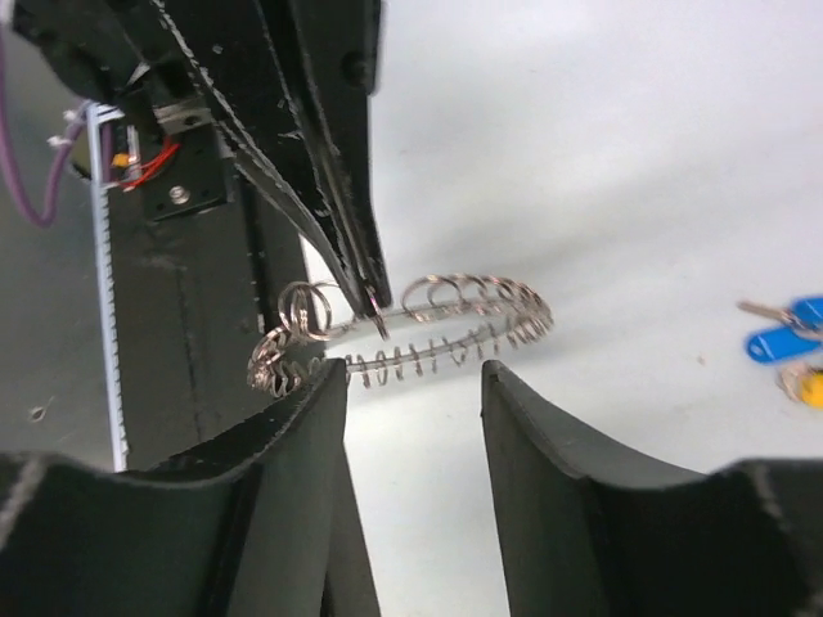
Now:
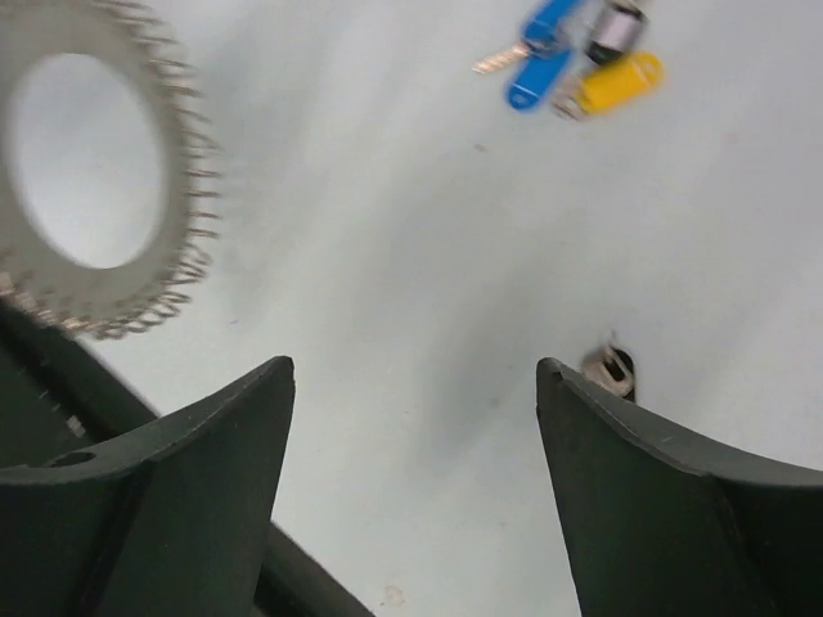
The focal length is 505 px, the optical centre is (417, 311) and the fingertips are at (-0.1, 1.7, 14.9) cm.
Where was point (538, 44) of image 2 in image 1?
[799, 322]
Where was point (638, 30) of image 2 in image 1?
out of view
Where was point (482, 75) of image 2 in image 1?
[740, 310]
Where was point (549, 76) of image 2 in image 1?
[791, 351]
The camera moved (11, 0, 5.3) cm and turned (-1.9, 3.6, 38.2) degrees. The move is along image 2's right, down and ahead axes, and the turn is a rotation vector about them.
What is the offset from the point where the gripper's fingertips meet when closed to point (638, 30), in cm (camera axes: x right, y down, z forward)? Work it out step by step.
Match in image 1: out of view, so can't triangulate
Depth ≈ 27.1 cm
Right of the camera ≈ 12.0 cm
Down from the camera ≈ -15.4 cm
From the fingertips = (right, down, depth) - fingertips = (12.0, -15.4, 27.1) - (-0.1, 1.7, 14.9) = (12.1, -17.1, 12.2) cm
Between the fingers? no
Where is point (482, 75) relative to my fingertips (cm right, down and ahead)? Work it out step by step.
Match in image 1: (740, 310)
Lens distortion: small
Without the rotation = (740, 310) rotated by (1.9, -3.6, -38.2) degrees = (629, 111)
Shift in x = 629 - 482 = 147 px
Pixels from centre = 629 - 417 = 212 px
Depth = (focal length × move right - pixels from centre × move ahead) / shift = (505 × 11 - 212 × 5.3) / 147 = (5555 - 1123.6) / 147 = 4431.4 / 147 = 30.1 cm
Right of the camera ≈ 4.0 cm
Down from the camera ≈ -14.3 cm
From the fingertips = (right, down, depth) - fingertips = (4.0, -14.3, 30.1) - (-0.1, 1.7, 14.9) = (4.1, -16.0, 15.2) cm
Between the fingers? no
